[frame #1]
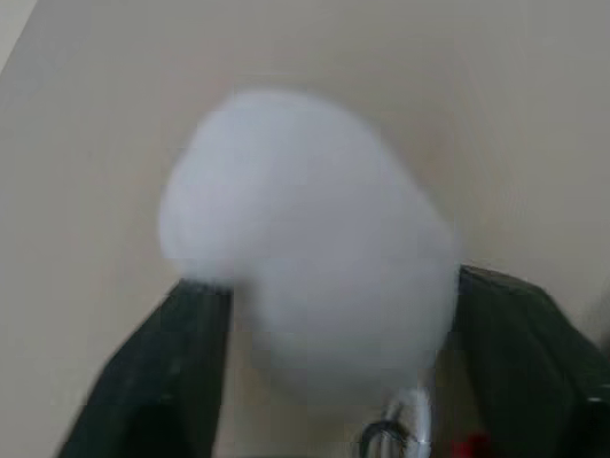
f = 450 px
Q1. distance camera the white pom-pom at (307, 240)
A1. Estimated at 82 millimeters.

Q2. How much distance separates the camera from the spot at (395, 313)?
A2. 81 millimeters.

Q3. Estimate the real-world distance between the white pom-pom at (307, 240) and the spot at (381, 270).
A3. They're about 14 millimeters apart.

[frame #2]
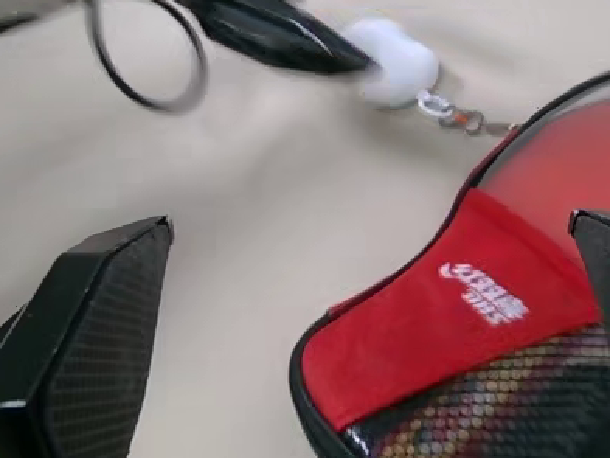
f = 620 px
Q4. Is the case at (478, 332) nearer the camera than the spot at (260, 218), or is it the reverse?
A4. It's the case at (478, 332).

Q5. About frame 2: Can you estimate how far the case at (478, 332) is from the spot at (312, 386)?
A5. Around 64 millimeters, point to point.

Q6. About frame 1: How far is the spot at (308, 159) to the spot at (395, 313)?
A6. Straight line: 33 millimeters.

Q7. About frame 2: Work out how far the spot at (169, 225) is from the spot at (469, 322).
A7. 153 millimeters or so.

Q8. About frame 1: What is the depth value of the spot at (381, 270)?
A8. It's roughly 81 millimeters from the lens.

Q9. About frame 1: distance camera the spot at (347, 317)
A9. The spot at (347, 317) sits about 80 millimeters away.

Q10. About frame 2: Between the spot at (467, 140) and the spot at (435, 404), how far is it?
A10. Approximately 167 millimeters.

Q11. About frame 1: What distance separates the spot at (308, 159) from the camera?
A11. The spot at (308, 159) sits about 87 millimeters away.

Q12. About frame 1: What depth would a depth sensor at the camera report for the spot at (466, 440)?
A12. I'd estimate 80 millimeters.

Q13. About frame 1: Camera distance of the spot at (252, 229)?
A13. About 83 millimeters from the camera.

